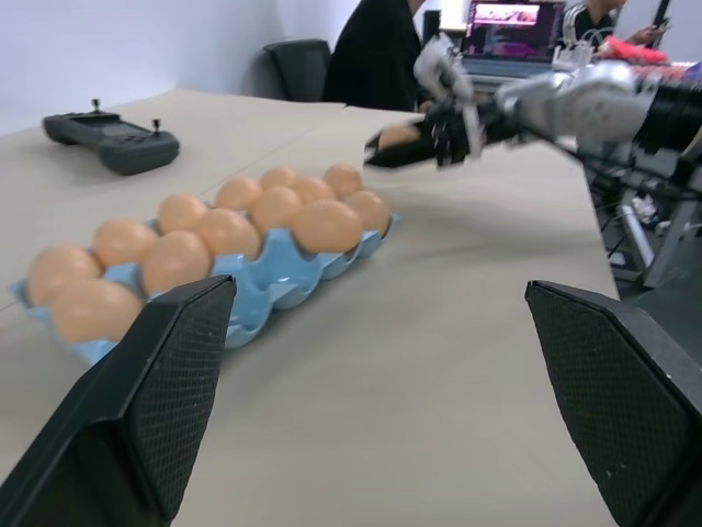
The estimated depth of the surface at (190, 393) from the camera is 0.075 m.
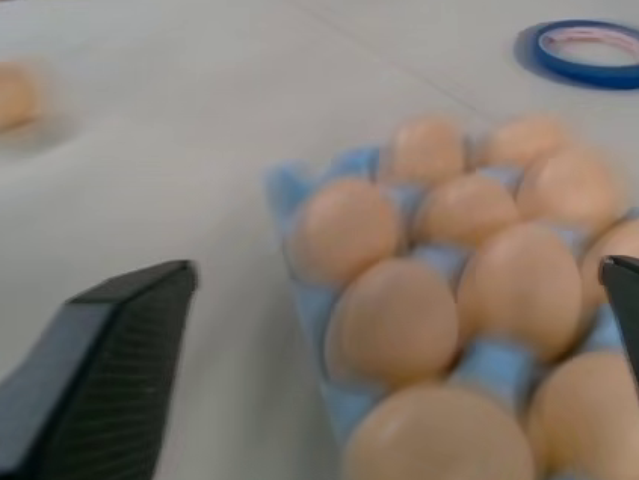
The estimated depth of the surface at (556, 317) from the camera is 0.173 m.
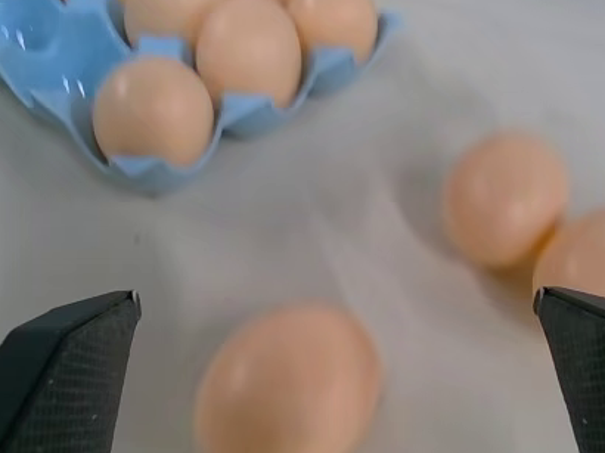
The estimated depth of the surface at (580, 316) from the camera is 0.089 m.
